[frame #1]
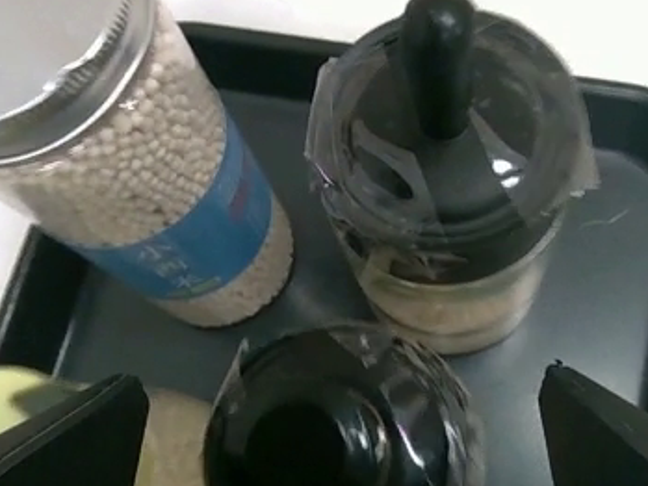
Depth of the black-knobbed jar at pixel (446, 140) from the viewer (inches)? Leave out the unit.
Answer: 6.2
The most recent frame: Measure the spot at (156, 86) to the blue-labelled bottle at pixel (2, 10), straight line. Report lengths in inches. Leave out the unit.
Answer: 1.2
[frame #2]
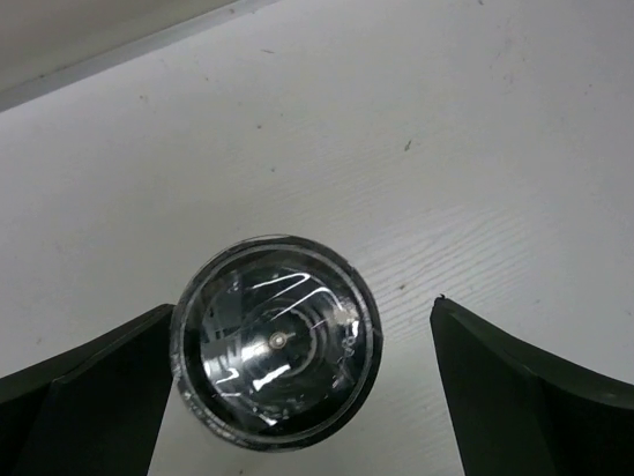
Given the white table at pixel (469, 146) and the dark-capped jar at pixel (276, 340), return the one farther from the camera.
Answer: white table
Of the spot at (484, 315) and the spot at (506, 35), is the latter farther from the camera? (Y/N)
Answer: Y
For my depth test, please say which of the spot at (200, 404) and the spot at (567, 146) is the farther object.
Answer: spot at (567, 146)
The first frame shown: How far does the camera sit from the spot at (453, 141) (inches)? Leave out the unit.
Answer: 6.2
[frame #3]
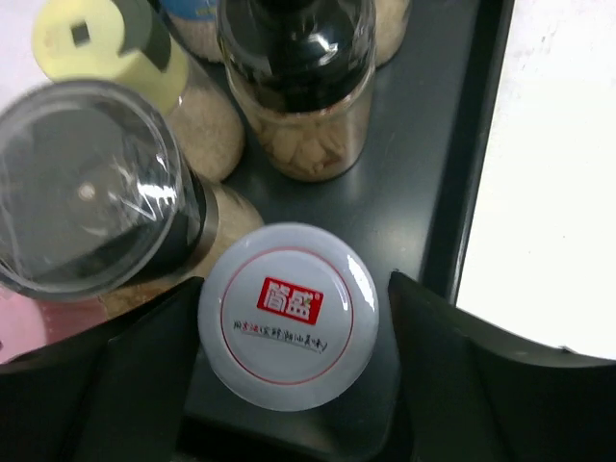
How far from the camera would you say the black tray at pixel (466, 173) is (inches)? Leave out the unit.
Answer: 8.5
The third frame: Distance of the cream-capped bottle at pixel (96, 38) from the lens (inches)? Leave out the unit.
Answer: 5.4
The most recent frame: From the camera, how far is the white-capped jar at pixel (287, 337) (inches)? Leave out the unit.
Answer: 4.8
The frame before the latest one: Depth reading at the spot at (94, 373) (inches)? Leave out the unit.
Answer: 3.6
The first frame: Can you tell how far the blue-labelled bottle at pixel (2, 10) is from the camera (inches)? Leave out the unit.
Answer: 5.5
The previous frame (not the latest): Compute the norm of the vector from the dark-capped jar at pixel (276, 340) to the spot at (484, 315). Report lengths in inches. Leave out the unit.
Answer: 6.5
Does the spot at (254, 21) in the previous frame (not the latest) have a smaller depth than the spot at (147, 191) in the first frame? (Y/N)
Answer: N
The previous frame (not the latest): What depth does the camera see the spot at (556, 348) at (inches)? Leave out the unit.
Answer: 9.8
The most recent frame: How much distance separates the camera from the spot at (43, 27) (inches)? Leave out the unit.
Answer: 5.5
